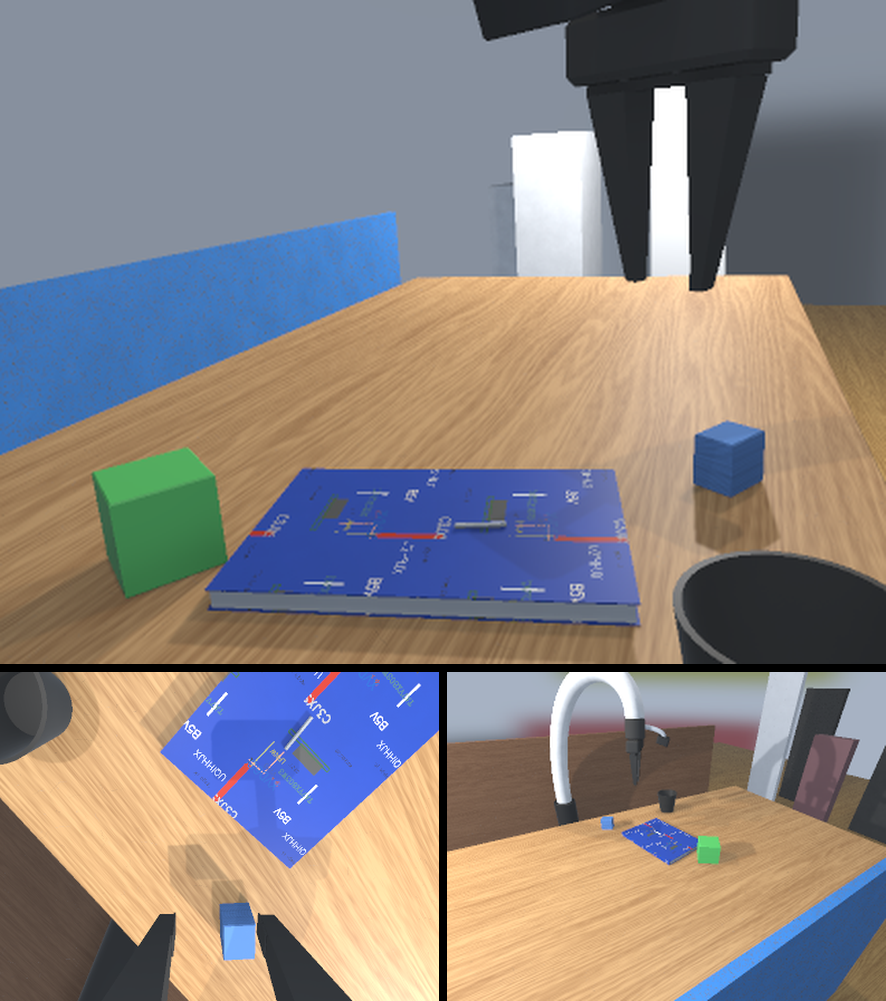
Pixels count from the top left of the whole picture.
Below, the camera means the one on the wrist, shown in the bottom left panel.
Let me know the depth of the book located at (351, 705). Give it in centimetres. Number only.
Answer: 27.1
I'm trying to figure out how much farther back the point at (52, 942) is than the point at (363, 931). Any idea in centimetres? Number only.
Answer: 18.7
Can you measure the block located at (237, 931) to the book located at (351, 705) in centimetres? Number only.
Answer: 22.1
Now find how far the point at (192, 710) is from the point at (50, 700). Give it in centimetres. Number only.
Answer: 11.6
Out of the point at (29, 908) and the point at (192, 710), which one is the farther away?
Answer: point at (29, 908)
At what distance from the camera does the block located at (237, 931) appear in centimetres? Number only.
Answer: 30.5
The point at (127, 810) and the point at (50, 700): which is further from the camera?
Answer: point at (127, 810)
How far away from the viewer does the point at (181, 975) sit in centimetres? Number only.
Answer: 36.6
